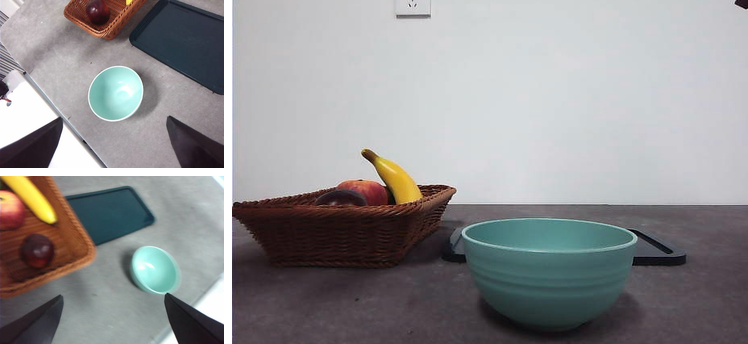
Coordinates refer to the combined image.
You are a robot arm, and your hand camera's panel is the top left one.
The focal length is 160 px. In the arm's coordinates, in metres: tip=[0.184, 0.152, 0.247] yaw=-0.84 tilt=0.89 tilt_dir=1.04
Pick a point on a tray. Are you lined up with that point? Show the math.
Tray: pixel (182, 41)
Going straight down, the gripper lands at: (154, 146)
Gap right in the picture ≈ 0.089 m
Gap up in the picture ≈ 0.225 m
Picture right, in the arm's axes = (cos(yaw), sin(yaw)) = (cos(-0.84), sin(-0.84)) = (0.667, -0.745)
Picture up, in the arm's axes = (-sin(yaw), cos(yaw)) = (0.745, 0.667)
Move = gap right × picture right + gap up × picture up = 0.089 × (0.667, -0.745) + 0.225 × (0.745, 0.667) = (0.227, 0.084) m
New position = tip + move = (0.184, 0.152) + (0.227, 0.084) = (0.411, 0.236) m
Length of the move = √(0.227² + 0.084²) = 0.242 m
Lined up (within 0.02 m)? 0.242 ≥ 0.02, so no
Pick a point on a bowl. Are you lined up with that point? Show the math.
Bowl: pixel (116, 93)
Going straight down, the gripper lands at: (154, 146)
Gap right in the picture ≈ -0.076 m
Gap up in the picture ≈ 0.118 m
Picture right, in the arm's axes = (cos(yaw), sin(yaw)) = (cos(-0.84), sin(-0.84)) = (0.667, -0.745)
Picture up, in the arm's axes = (-sin(yaw), cos(yaw)) = (0.745, 0.667)
Move = gap right × picture right + gap up × picture up = -0.076 × (0.667, -0.745) + 0.118 × (0.745, 0.667) = (0.037, 0.135) m
New position = tip + move = (0.184, 0.152) + (0.037, 0.135) = (0.221, 0.287) m
Length of the move = √(0.037² + 0.135²) = 0.140 m
Lined up (within 0.02 m)? 0.140 ≥ 0.02, so no
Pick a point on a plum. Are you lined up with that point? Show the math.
Plum: pixel (97, 11)
Going straight down, the gripper lands at: (154, 146)
Gap right in the picture ≈ -0.108 m
Gap up in the picture ≈ 0.343 m
Picture right, in the arm's axes = (cos(yaw), sin(yaw)) = (cos(-0.84), sin(-0.84)) = (0.667, -0.745)
Picture up, in the arm's axes = (-sin(yaw), cos(yaw)) = (0.745, 0.667)
Move = gap right × picture right + gap up × picture up = -0.108 × (0.667, -0.745) + 0.343 × (0.745, 0.667) = (0.183, 0.309) m
New position = tip + move = (0.184, 0.152) + (0.183, 0.309) = (0.367, 0.461) m
Length of the move = √(0.183² + 0.309²) = 0.359 m
Lined up (within 0.02 m)? 0.359 ≥ 0.02, so no
